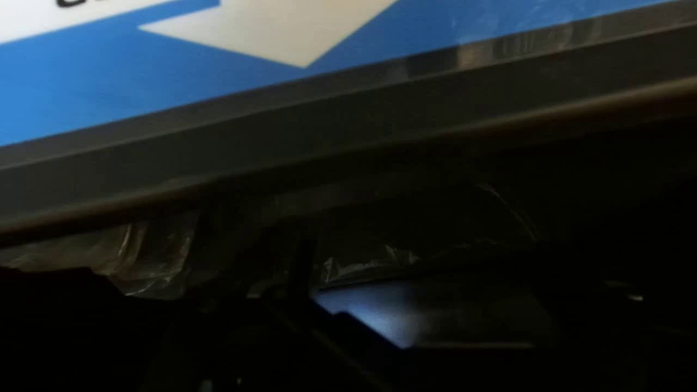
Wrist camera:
point column 274, row 127 observed depth: 106 millimeters.
farthest of point column 355, row 40 and point column 138, row 295: Point column 138, row 295.
point column 425, row 80 z distance from camera: 103 millimeters.
depth of point column 177, row 294: 328 millimeters.
point column 183, row 155 camera depth: 108 millimeters.
